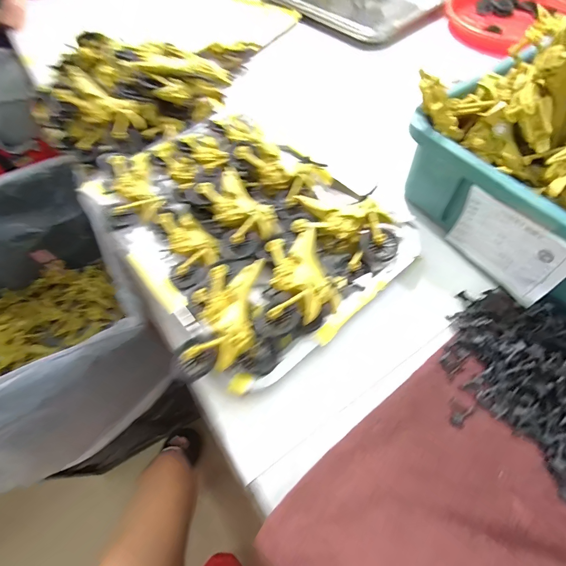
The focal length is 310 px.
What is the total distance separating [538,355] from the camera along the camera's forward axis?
26.8cm

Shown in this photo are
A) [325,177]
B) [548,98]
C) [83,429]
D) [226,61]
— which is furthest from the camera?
[226,61]

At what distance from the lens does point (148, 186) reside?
401mm

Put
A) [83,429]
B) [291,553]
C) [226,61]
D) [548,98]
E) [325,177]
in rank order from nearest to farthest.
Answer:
1. [291,553]
2. [548,98]
3. [325,177]
4. [83,429]
5. [226,61]

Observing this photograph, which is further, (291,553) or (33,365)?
(33,365)

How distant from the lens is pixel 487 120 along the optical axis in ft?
0.97

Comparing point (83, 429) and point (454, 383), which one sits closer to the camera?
point (454, 383)

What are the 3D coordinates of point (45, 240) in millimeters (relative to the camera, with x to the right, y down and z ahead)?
(-527, -95, 693)

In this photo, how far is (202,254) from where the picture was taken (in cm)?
33.8

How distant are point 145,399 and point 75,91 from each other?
0.47 m

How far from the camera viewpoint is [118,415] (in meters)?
0.52

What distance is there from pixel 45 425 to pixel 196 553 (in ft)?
2.28

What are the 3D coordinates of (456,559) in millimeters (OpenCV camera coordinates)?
(122, 194, 219)

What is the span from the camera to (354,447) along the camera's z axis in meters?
0.26

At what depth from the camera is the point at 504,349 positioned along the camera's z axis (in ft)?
0.91

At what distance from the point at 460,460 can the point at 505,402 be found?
0.214 feet

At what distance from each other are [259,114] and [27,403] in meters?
0.58

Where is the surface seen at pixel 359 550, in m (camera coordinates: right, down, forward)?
(0.054, 0.190, 0.222)

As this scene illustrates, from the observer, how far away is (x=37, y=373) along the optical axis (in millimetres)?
412

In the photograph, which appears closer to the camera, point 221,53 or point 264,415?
point 264,415

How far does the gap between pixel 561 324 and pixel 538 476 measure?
5.19 inches

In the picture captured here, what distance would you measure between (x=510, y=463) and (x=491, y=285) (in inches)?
6.57

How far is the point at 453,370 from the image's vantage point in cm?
28.2
